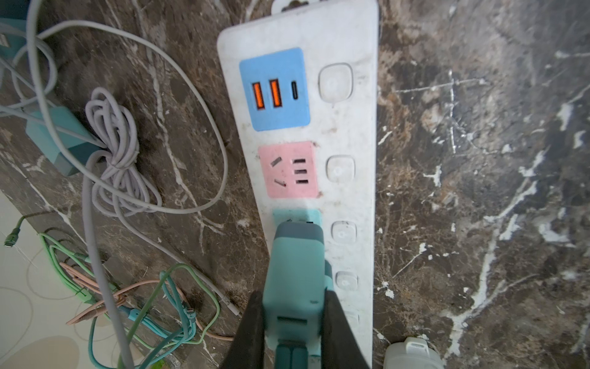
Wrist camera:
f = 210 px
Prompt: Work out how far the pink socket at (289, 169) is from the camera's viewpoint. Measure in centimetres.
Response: The pink socket at (289, 169) sits about 12.5 centimetres away.

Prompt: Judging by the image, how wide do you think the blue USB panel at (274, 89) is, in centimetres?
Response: I'd estimate 3.4 centimetres.

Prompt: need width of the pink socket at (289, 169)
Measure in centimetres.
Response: roughly 3.3 centimetres

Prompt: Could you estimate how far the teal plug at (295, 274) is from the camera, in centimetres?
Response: 9.0 centimetres.

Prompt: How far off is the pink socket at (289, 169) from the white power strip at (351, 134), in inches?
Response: Close to 1.6 inches.

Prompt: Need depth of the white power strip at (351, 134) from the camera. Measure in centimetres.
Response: Its depth is about 10.8 centimetres.

